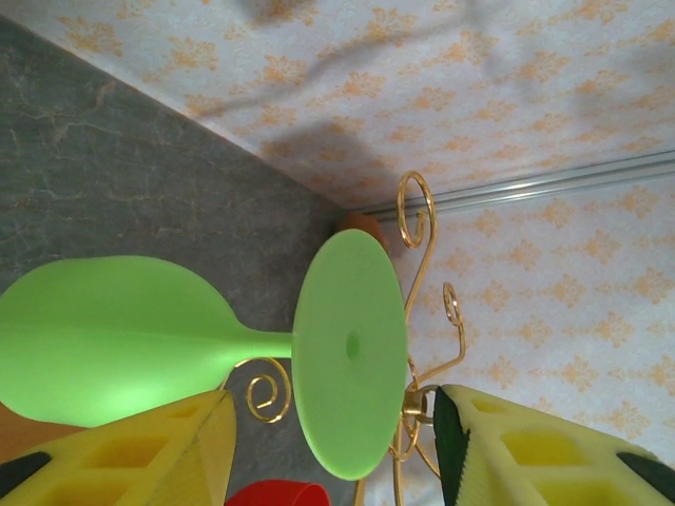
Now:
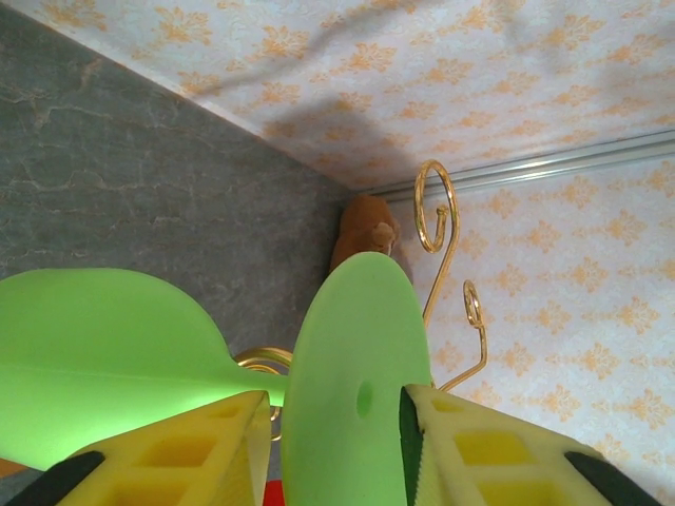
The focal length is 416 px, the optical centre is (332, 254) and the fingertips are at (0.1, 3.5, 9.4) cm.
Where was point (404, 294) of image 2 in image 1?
[384, 267]
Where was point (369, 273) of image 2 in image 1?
[356, 246]
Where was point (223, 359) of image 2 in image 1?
[235, 325]
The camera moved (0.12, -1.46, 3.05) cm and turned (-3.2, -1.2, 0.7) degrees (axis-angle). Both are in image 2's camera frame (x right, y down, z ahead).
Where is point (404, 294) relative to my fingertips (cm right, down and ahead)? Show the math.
Match in image 1: (384, 267)
Lens distortion: small
Corrected for the turn = (384, 267) rotated by (3.2, 1.2, -0.7) degrees = (393, 243)
Parallax in y = 243 - 294 = -51 px
Pixels from centre = 243 - 254 = -11 px
Depth = (focal length * move down - pixels from centre * move ahead) / parallax = (416 * (-1.46) - (-11) * 3.05) / (-51) = (-607.36 - (-33.55)) / (-51) = -573.81 / (-51) = 11.3 cm
Right of the camera = (x - centre x) * depth / focal length = (404 - 332) * 11.3 / 416 = 2.0 cm
Down from the camera = (y - centre y) * depth / focal length = (294 - 254) * 11.3 / 416 = 1.1 cm
Offset = (right, down, depth) - fingertips = (2.0, 1.1, 11.3) - (0.1, 3.5, 9.4) = (1.9, -2.4, 1.9) cm
Would the fingertips close on that exact spot? no
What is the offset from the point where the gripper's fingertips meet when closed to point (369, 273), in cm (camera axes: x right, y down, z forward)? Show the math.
Match in image 1: (356, 246)
Lens distortion: small
Corrected for the turn = (356, 246) rotated by (3.2, 1.2, -0.7) degrees = (365, 222)
Parallax in y = 222 - 273 = -51 px
Pixels from centre = 222 - 254 = -32 px
Depth = (focal length * move down - pixels from centre * move ahead) / parallax = (416 * (-1.46) - (-32) * 3.05) / (-51) = (-607.36 - (-97.6)) / (-51) = -509.76 / (-51) = 10.0 cm
Right of the camera = (x - centre x) * depth / focal length = (369 - 332) * 10.0 / 416 = 0.9 cm
Down from the camera = (y - centre y) * depth / focal length = (273 - 254) * 10.0 / 416 = 0.5 cm
Offset = (right, down, depth) - fingertips = (0.9, 0.5, 10.0) - (0.1, 3.5, 9.4) = (0.8, -3.0, 0.6) cm
Would the fingertips close on that exact spot? no
